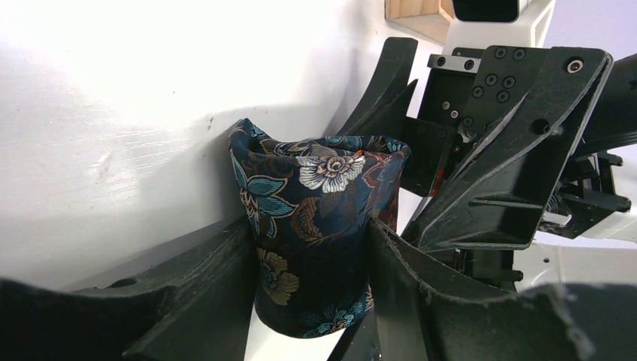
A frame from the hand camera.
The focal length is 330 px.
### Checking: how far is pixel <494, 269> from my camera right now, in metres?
0.42

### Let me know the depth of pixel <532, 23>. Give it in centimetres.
19

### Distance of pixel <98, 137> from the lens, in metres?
0.09

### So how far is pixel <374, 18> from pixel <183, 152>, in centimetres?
23

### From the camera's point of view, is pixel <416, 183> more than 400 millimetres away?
No

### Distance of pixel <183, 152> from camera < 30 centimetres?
Yes

